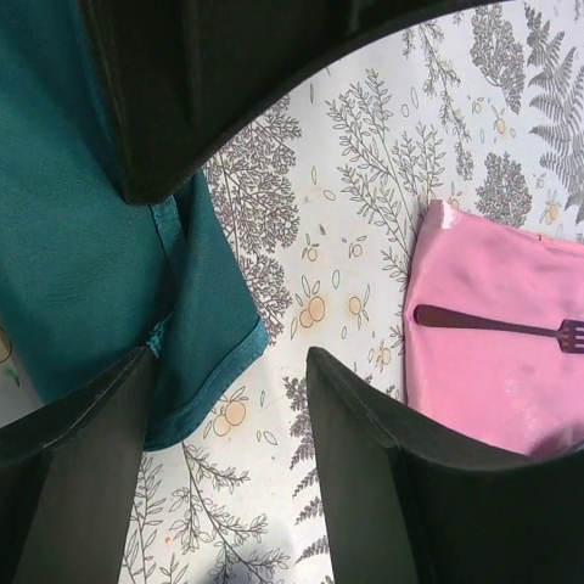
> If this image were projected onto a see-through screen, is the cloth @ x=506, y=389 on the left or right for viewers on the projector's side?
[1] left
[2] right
2
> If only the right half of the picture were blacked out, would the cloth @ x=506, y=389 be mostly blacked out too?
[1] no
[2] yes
2
